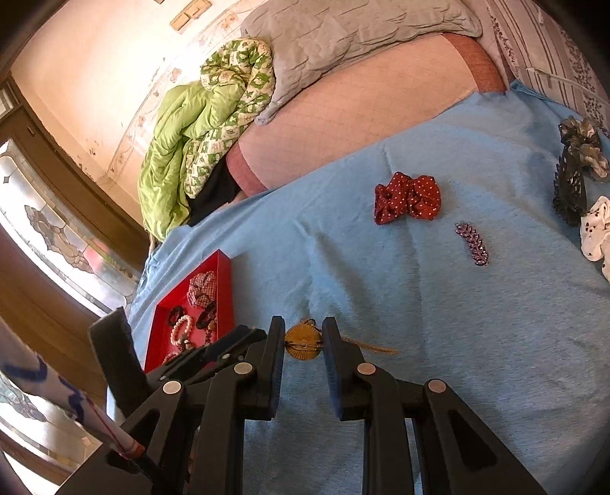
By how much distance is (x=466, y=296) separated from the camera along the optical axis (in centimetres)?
17.1

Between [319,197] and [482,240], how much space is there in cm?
30.2

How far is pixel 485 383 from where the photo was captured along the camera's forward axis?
0.384ft

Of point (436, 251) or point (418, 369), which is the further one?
point (436, 251)

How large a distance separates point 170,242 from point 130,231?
0.632 m

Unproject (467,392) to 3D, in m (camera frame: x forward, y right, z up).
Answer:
(0.123, 0.125, -0.097)

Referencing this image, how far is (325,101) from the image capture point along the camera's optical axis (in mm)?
446

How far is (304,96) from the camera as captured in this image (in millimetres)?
457

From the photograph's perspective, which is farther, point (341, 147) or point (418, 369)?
point (341, 147)

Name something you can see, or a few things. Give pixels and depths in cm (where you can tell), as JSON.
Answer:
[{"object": "stained-glass window", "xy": [46, 229]}, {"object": "gold disc", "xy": [303, 344], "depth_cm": 11.6}]

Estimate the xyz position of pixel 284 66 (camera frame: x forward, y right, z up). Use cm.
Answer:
(39.4, -3.8, 45.0)

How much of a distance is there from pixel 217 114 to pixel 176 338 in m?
0.558

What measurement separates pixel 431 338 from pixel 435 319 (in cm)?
1.8

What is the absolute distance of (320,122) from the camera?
1.559 ft

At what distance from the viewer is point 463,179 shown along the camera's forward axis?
24.2cm

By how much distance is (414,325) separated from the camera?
18.8cm

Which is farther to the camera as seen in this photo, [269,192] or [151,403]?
[269,192]

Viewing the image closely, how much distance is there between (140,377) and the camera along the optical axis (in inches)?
4.76
